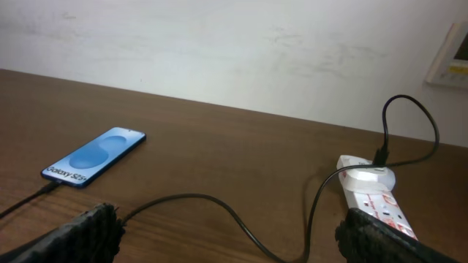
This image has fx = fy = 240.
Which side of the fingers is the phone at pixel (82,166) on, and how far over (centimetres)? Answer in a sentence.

Lining my fingers up with the phone at pixel (82,166) takes a sideways move of 22.9 cm left.

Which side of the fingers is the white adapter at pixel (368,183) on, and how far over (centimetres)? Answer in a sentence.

Lining my fingers up with the white adapter at pixel (368,183) takes a sideways move of 19.5 cm right.

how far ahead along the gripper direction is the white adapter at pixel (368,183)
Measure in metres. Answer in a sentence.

Only counting the approach direction, the white adapter at pixel (368,183) is forward of the fingertip plane by 0.208 m.

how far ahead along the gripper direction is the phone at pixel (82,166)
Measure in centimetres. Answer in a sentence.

Ignoring sideways offset, the phone at pixel (82,166) is ahead of the fingertips along the gripper's axis by 22.9 cm.

